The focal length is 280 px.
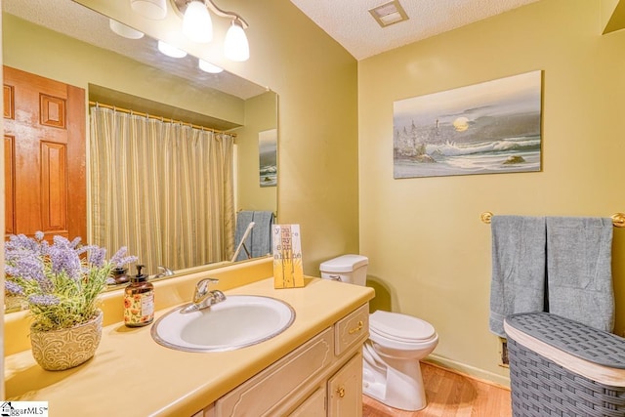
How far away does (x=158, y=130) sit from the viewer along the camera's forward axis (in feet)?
3.65

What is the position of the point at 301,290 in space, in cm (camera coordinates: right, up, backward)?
(-5, -37, -127)

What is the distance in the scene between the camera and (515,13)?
1720mm

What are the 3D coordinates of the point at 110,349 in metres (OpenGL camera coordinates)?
(-0.54, -0.38, -0.77)

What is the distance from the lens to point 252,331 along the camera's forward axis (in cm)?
110

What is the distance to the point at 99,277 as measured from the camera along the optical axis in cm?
75

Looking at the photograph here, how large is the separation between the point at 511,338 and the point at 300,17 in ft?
7.05

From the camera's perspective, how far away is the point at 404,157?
82.3 inches

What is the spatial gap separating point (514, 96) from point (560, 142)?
0.37 metres

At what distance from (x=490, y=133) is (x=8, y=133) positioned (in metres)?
2.19

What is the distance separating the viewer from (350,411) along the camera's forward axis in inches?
44.8

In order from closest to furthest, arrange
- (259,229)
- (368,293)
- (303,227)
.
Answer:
(368,293)
(259,229)
(303,227)

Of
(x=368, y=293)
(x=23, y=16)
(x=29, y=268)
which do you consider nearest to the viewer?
(x=29, y=268)

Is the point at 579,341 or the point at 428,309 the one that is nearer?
the point at 579,341

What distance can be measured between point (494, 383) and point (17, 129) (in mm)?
2594

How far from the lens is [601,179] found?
1.52 m

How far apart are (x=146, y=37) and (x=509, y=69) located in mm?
1948

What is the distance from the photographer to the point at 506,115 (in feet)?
5.67

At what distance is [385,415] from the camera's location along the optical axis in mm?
1609

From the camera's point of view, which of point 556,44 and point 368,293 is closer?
point 368,293

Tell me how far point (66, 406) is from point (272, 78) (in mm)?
1492

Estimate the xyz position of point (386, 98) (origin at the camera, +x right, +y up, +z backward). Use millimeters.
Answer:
(565, 845, -2178)
